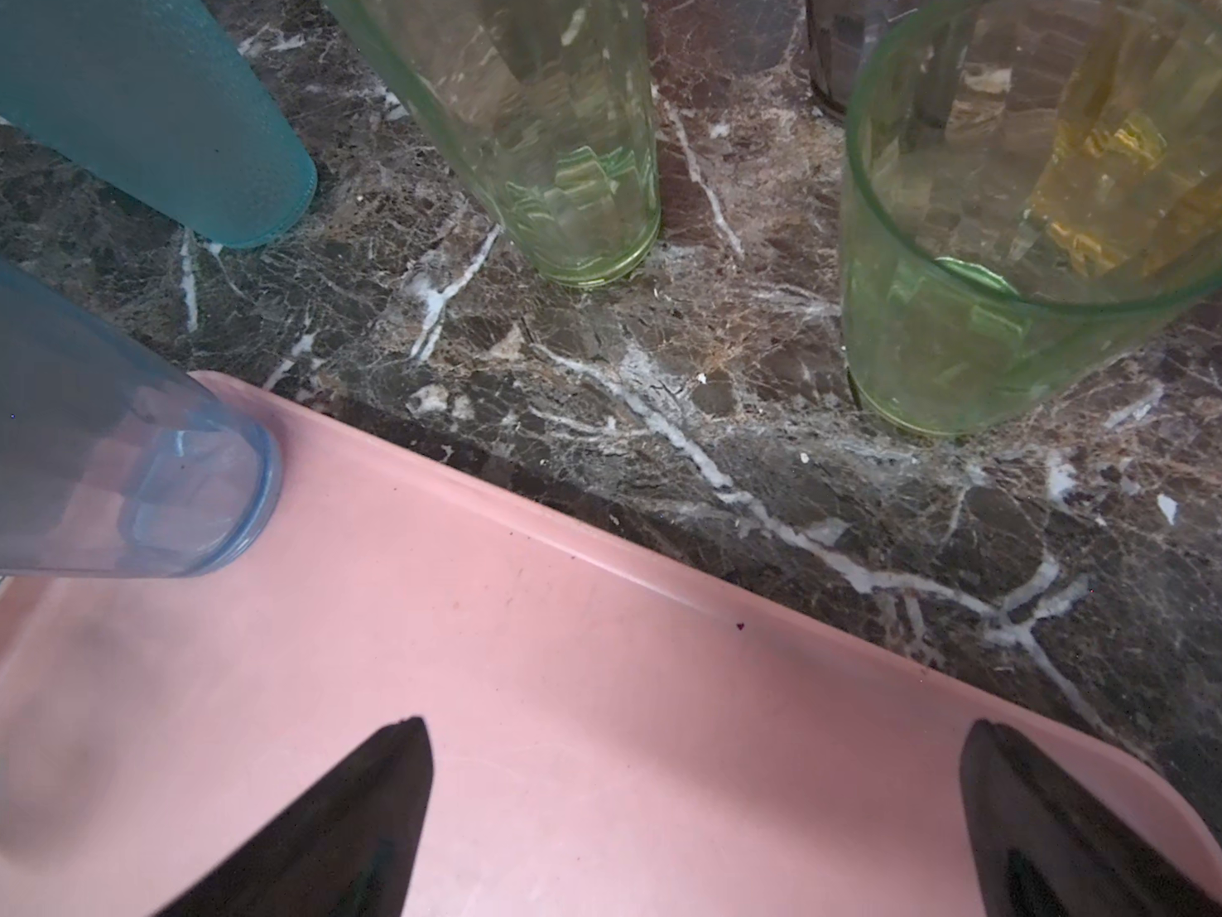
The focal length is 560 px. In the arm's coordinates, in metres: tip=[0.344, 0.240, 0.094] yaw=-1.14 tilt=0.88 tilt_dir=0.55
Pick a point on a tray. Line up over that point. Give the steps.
Tray: at (690, 756)
Where the gripper would land: (723, 728)
Gap right in the picture ≈ -0.010 m
Gap up in the picture ≈ -0.007 m
Picture right, in the arm's axes = (cos(yaw), sin(yaw)) = (cos(-1.14), sin(-1.14)) = (0.418, -0.909)
Picture up, in the arm's axes = (-sin(yaw), cos(yaw)) = (0.909, 0.418)
Move = gap right * picture right + gap up * picture up = -0.010 * (0.418, -0.909) + (-0.007) * (0.909, 0.418) = (-0.011, 0.006) m
New position = tip + move = (0.344, 0.240) + (-0.011, 0.006) = (0.333, 0.246) m
Distance to move = sqrt((-0.011)^2 + 0.006^2) = 0.013 m
Lined up to begin with (within 0.02 m)? 0.013 < 0.02, so yes
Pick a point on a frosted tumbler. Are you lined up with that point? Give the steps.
Frosted tumbler: at (77, 463)
Where the gripper would land: (723, 728)
Gap right in the picture ≈ -0.163 m
Gap up in the picture ≈ 0.062 m
Picture right, in the arm's axes = (cos(yaw), sin(yaw)) = (cos(-1.14), sin(-1.14)) = (0.418, -0.909)
Picture up, in the arm's axes = (-sin(yaw), cos(yaw)) = (0.909, 0.418)
Move = gap right * picture right + gap up * picture up = -0.163 * (0.418, -0.909) + 0.062 * (0.909, 0.418) = (-0.012, 0.174) m
New position = tip + move = (0.344, 0.240) + (-0.012, 0.174) = (0.332, 0.414) m
Distance to move = sqrt((-0.012)^2 + 0.174^2) = 0.174 m
Lined up (within 0.02 m)? 0.174 >= 0.02, so no
